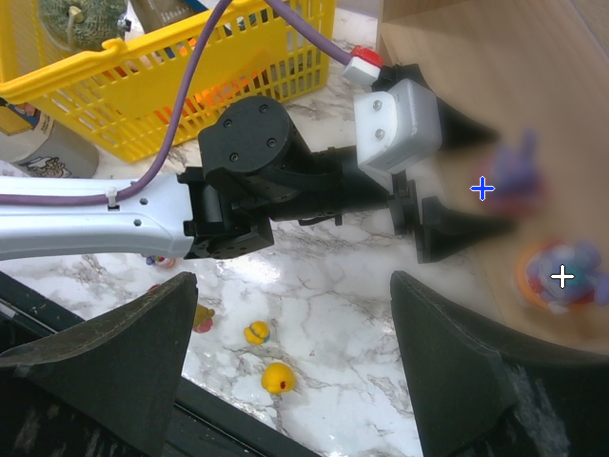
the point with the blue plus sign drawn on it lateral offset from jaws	6.3 inches right
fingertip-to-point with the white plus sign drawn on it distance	7.9 inches
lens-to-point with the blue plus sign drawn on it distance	12.8 inches
